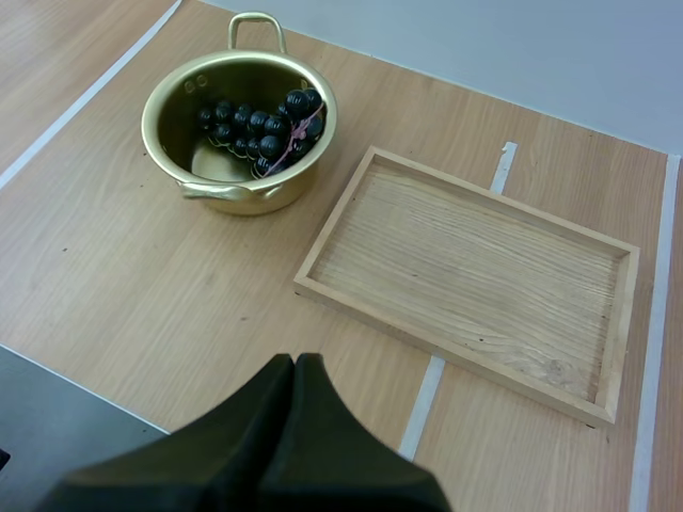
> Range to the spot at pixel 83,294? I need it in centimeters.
around 35.1cm
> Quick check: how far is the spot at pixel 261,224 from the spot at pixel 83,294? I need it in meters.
around 0.163m
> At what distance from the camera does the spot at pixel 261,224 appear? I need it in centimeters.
around 38.7cm
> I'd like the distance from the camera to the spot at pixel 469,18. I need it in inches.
around 16.1in
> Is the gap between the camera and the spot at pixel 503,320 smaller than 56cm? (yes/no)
yes
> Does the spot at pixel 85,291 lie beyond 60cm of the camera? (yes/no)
no
